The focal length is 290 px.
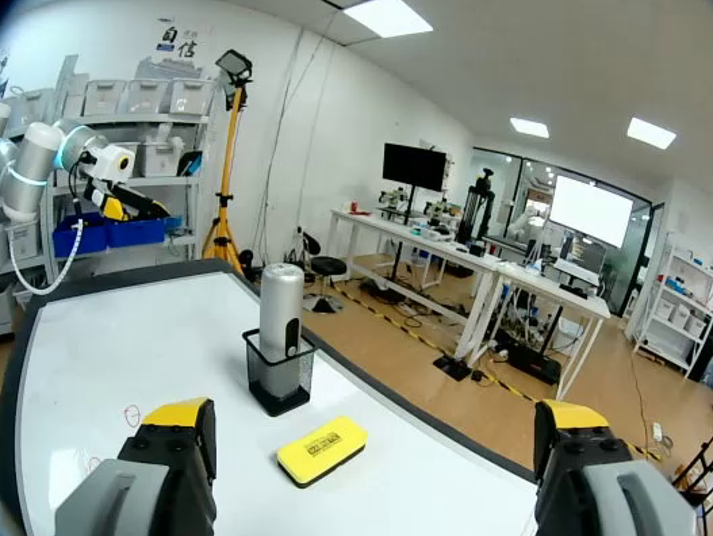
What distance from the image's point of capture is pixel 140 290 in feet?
1.831

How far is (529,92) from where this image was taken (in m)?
2.498

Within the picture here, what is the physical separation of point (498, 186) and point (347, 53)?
4017 mm

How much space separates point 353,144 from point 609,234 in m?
2.741

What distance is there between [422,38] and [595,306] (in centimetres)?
280.9

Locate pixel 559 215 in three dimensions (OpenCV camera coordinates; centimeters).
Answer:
(144.0, -39.5, 164.2)

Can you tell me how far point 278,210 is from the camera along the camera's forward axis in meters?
2.685

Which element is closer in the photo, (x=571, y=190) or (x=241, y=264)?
(x=571, y=190)

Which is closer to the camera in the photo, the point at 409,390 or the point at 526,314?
the point at 409,390

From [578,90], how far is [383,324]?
10.521 feet

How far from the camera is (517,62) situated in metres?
1.982

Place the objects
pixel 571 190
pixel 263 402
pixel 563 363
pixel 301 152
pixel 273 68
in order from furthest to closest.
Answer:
1. pixel 301 152
2. pixel 273 68
3. pixel 563 363
4. pixel 571 190
5. pixel 263 402

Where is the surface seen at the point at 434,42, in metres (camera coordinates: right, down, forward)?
(0.738, -2.303, 2.142)

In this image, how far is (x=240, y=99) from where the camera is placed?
59.05 inches

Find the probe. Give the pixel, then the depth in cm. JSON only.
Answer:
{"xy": [280, 310], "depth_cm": 33.1}

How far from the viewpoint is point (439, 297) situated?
3.018 metres

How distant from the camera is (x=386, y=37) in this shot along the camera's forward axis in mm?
2169

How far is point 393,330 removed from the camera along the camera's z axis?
2.180m
